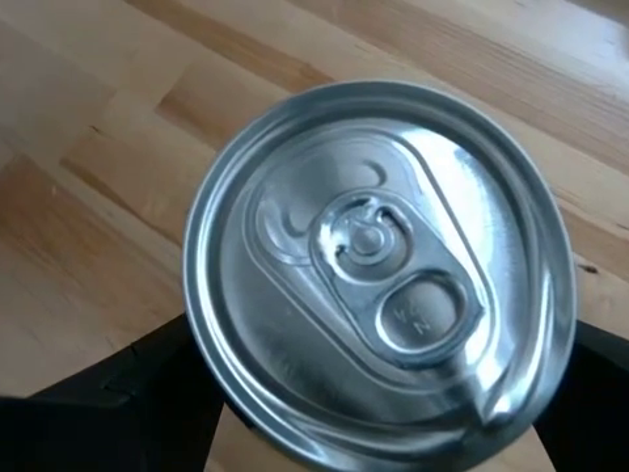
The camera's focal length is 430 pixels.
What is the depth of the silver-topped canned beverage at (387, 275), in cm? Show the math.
True size ≈ 7.1 cm
Endpoints: (185, 275), (573, 275)
Size in pixels = 573 - 185 = 388 px
Depth = focal length * true size / size in pixels = 430 * 7.1 / 388 = 7.9 cm
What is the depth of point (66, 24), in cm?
22.5
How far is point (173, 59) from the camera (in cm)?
21.6
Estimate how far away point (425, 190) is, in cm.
8.1
